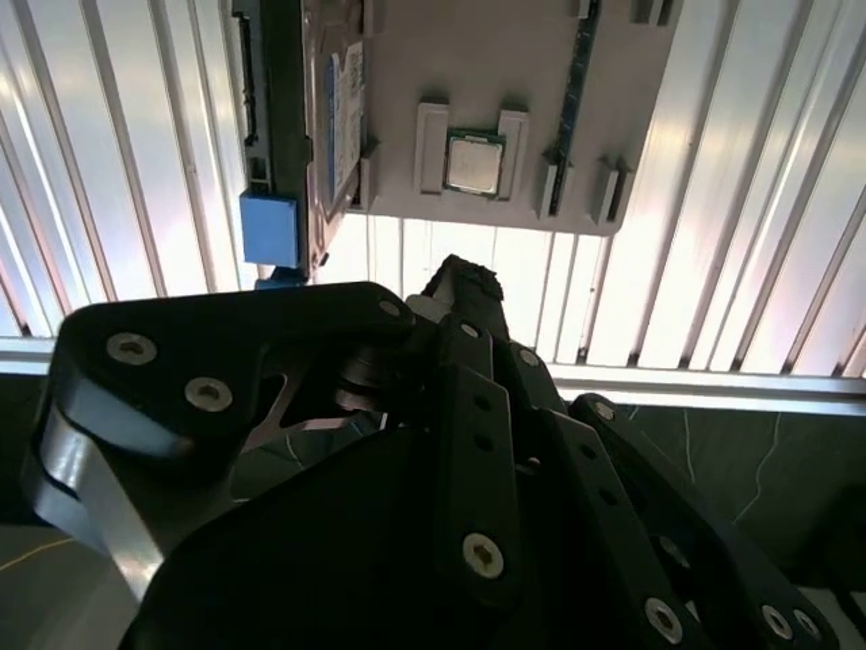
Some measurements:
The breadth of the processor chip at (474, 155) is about 32 mm.
